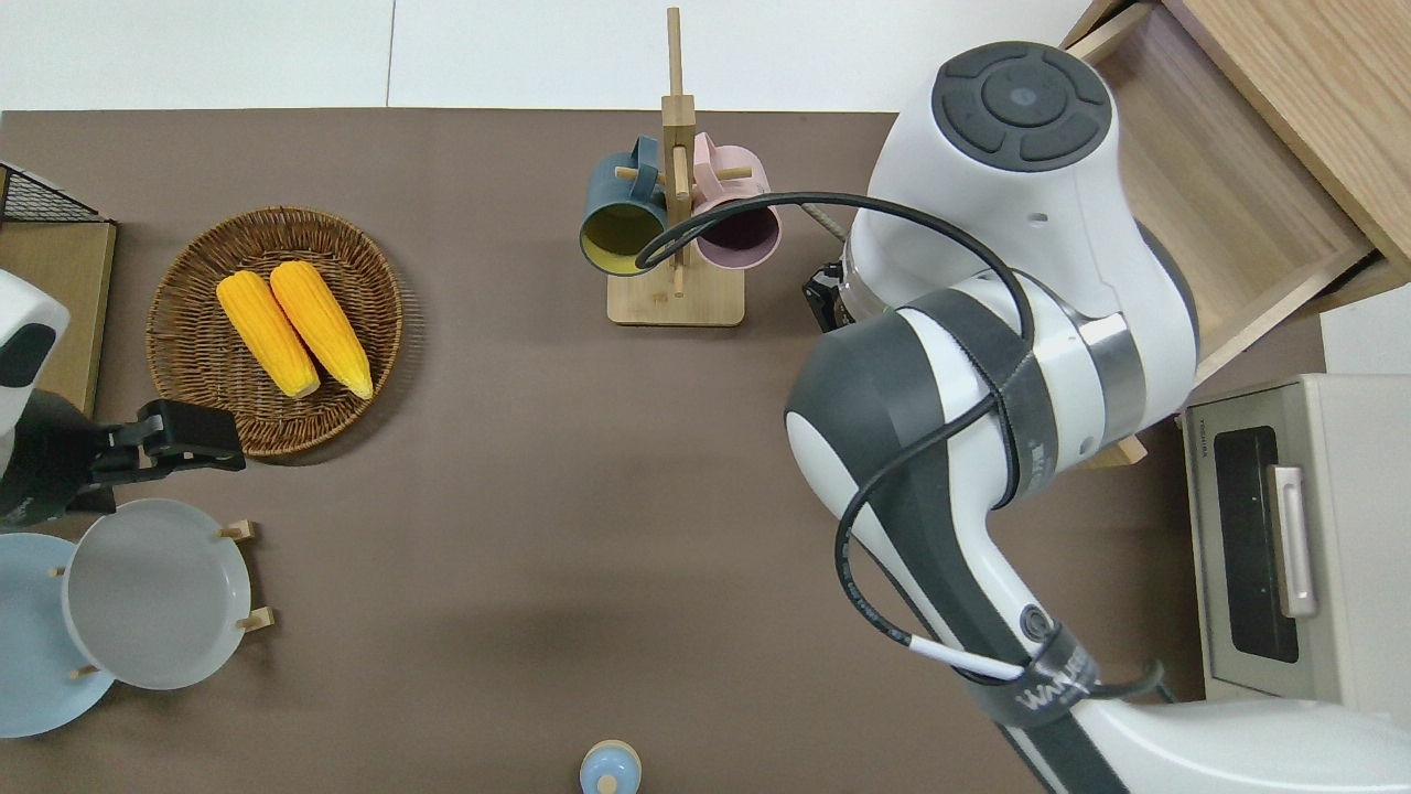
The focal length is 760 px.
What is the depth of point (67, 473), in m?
0.392
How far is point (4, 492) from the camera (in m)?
0.362
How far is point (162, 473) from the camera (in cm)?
45.4
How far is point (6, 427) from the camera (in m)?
0.345
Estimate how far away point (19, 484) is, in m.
0.367
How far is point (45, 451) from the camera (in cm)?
37.6
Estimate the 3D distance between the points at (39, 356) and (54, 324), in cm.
1.6
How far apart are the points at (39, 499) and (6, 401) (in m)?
0.064
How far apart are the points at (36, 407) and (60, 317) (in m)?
0.060
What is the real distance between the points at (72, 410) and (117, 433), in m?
0.027
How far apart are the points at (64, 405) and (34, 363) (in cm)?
6.2
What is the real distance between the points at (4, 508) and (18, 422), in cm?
4.2
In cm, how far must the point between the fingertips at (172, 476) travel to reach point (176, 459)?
7.5
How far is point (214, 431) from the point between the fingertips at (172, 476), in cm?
8.4
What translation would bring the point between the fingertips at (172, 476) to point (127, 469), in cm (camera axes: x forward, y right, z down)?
-7.8, 2.9, -1.3
